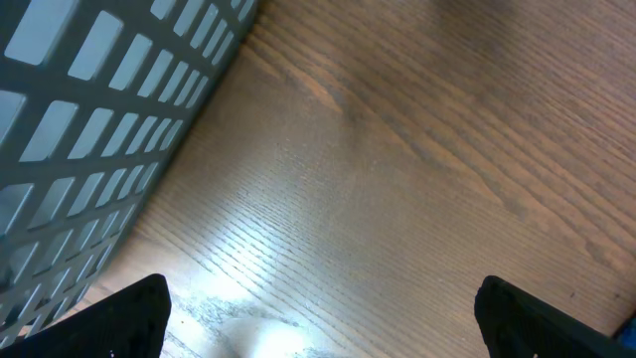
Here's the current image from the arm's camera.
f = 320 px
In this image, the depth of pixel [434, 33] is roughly 27.3 centimeters.
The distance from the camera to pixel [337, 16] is 27.4 centimeters.
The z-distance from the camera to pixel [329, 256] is 28.9 centimeters.
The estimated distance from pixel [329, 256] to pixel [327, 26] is 20.0 centimeters.
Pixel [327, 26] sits 27.5 centimeters from the camera.
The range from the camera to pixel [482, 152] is 27.9 centimeters.
